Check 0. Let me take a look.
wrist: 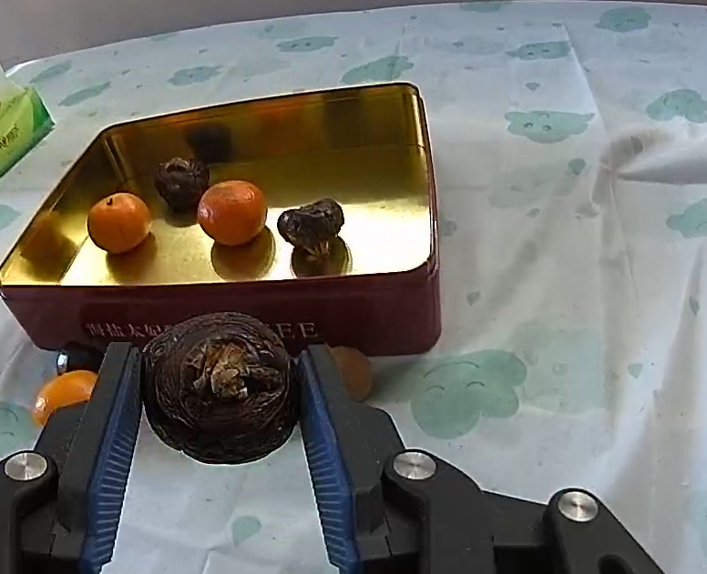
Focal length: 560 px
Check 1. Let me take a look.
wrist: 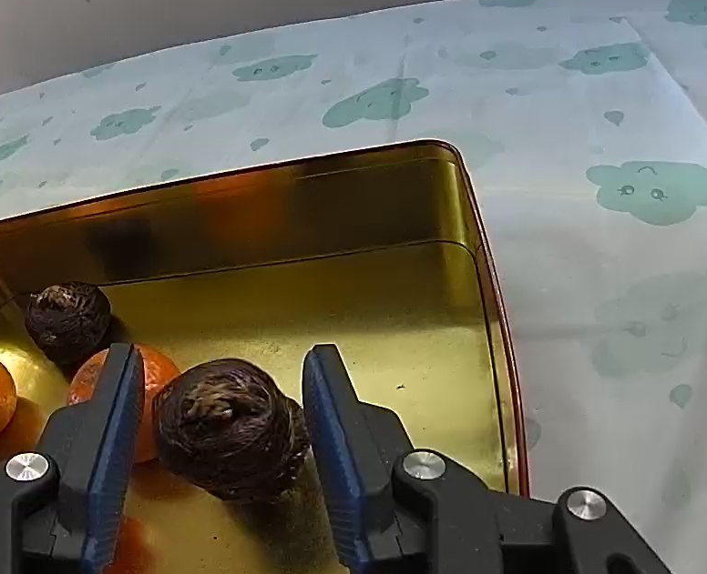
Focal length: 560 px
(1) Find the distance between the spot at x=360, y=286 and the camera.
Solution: Roughly 22.0 centimetres.
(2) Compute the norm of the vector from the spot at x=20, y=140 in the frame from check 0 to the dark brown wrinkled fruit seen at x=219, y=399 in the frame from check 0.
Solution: Straight line: 50.6 centimetres.
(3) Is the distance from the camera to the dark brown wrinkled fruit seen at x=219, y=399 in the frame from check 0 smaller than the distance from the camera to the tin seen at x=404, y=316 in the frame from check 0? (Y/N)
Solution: Y
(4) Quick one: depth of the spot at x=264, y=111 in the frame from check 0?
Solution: Maybe 37.0 centimetres.
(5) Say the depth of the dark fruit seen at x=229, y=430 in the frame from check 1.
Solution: The camera is 12.4 centimetres from the dark fruit seen at x=229, y=430 in the frame from check 1.
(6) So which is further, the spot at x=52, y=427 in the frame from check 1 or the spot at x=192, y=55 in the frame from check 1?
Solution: The more distant is the spot at x=192, y=55 in the frame from check 1.
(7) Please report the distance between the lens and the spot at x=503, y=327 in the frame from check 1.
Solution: I'd say 13.1 centimetres.
